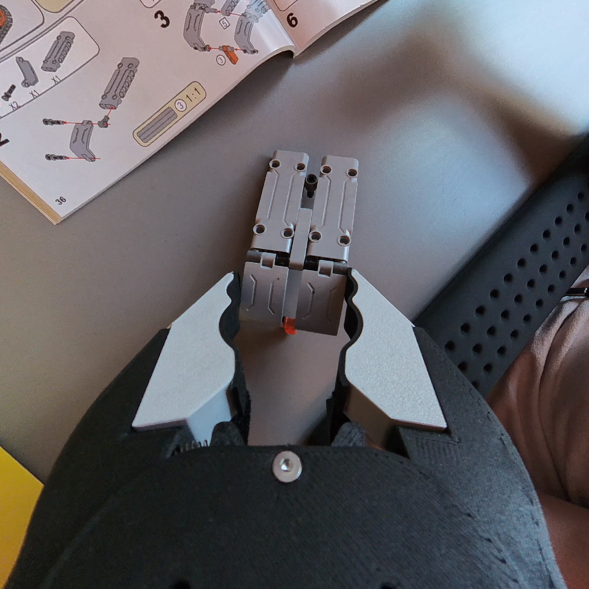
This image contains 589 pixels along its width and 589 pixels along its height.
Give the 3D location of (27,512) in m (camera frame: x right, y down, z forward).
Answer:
(-0.140, 0.114, 0.129)

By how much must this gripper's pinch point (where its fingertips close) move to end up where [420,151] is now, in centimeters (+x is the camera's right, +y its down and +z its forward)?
(10.4, -10.3, 5.1)

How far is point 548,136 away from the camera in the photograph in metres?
0.254

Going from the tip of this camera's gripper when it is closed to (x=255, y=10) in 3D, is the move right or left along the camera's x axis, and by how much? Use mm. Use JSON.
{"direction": "left", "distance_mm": 22}

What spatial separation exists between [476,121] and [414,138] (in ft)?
0.243

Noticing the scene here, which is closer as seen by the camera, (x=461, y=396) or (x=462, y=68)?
(x=461, y=396)

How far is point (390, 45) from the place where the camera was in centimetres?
18.8

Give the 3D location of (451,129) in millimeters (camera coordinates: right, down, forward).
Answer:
(135, -142, 213)

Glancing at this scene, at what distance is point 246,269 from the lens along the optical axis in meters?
0.135

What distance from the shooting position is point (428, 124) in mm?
205

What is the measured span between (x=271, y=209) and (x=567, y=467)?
0.328 metres

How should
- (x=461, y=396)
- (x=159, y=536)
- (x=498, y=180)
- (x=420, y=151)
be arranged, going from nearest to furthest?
1. (x=159, y=536)
2. (x=461, y=396)
3. (x=420, y=151)
4. (x=498, y=180)

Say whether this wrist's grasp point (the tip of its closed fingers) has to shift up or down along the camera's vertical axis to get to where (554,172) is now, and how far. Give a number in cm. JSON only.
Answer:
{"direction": "up", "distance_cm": 11.2}

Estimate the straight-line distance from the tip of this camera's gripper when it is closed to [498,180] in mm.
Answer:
230

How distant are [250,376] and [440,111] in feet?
0.859

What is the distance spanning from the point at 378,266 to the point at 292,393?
118 millimetres

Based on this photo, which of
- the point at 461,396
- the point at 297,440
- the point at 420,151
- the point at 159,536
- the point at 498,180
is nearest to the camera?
the point at 159,536

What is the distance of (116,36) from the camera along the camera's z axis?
12.7cm

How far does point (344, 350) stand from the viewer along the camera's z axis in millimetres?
82

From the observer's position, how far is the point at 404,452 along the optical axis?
0.185 feet

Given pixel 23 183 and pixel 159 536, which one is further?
pixel 23 183

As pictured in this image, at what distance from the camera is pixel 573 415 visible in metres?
0.208

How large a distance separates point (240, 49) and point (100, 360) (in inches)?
7.53

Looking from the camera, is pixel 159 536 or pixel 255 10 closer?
pixel 159 536

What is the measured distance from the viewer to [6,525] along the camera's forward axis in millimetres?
127

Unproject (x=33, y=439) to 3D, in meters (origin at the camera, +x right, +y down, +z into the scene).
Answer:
(-0.139, 0.077, 0.132)

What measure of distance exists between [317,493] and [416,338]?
0.196ft
